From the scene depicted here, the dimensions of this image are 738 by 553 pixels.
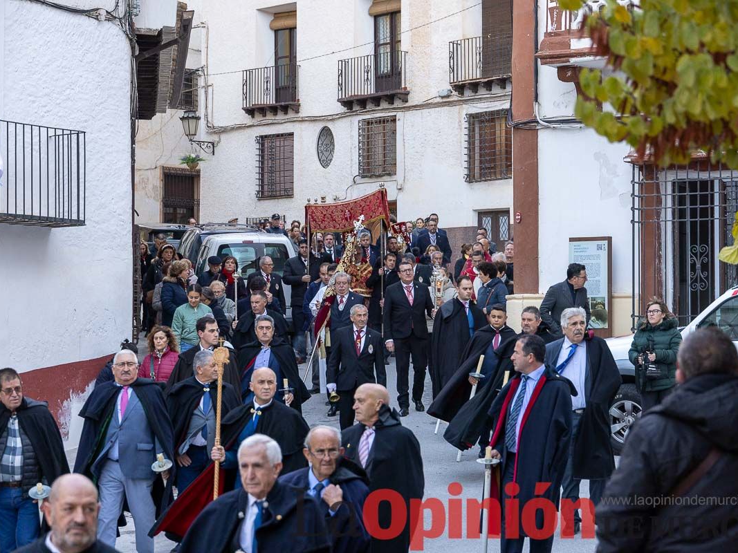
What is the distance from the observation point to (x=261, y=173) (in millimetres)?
33207

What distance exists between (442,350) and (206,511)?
8.99m

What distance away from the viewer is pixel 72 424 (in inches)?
569

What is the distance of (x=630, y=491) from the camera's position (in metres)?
4.72

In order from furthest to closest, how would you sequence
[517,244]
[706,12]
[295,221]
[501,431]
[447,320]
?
1. [295,221]
2. [517,244]
3. [447,320]
4. [501,431]
5. [706,12]

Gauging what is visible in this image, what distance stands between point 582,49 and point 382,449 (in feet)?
31.2

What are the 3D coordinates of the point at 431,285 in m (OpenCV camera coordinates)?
(0.99, 0.15, 19.44)

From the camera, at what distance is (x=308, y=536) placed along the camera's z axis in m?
6.39

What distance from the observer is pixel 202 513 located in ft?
21.3

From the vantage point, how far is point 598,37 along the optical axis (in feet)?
14.6

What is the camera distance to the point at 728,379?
4772 mm

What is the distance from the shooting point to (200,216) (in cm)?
3514

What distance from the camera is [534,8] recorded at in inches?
699

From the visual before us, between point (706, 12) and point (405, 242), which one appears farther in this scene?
point (405, 242)

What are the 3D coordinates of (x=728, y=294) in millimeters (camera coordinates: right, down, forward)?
(3628, 178, 12429)

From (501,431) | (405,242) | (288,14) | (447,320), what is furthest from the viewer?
(288,14)

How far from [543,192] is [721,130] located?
1327cm

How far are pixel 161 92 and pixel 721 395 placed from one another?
1792cm

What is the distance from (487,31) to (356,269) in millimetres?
11681

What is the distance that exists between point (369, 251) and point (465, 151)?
34.0ft

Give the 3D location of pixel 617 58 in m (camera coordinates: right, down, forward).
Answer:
(0.89, -0.79, 4.43)

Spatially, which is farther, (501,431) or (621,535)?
(501,431)

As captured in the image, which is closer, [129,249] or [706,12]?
[706,12]
